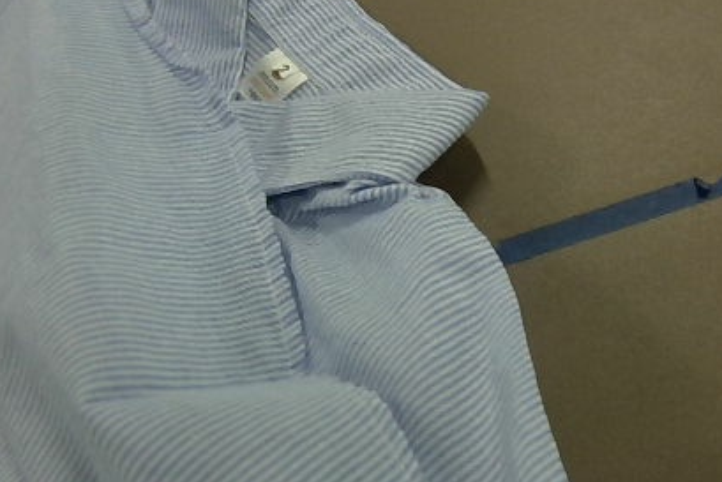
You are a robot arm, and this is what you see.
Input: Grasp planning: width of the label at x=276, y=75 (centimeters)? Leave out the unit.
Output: 2.2
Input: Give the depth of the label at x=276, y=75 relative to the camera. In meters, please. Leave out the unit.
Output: 0.315
